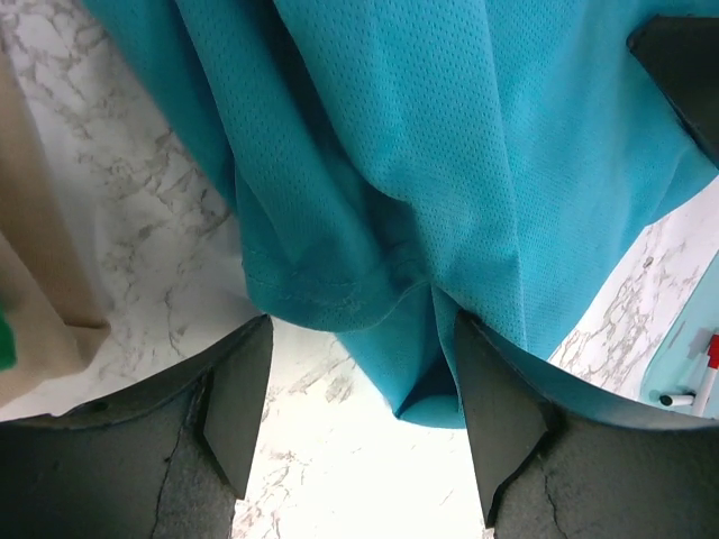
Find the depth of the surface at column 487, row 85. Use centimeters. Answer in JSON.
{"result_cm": 10.4}

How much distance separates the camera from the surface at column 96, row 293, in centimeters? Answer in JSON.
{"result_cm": 12.1}

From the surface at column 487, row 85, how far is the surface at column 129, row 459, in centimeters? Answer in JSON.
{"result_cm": 10.3}

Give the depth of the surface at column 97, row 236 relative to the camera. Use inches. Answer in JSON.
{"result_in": 4.6}

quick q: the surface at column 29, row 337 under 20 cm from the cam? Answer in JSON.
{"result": true}

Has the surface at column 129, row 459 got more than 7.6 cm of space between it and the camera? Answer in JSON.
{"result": false}

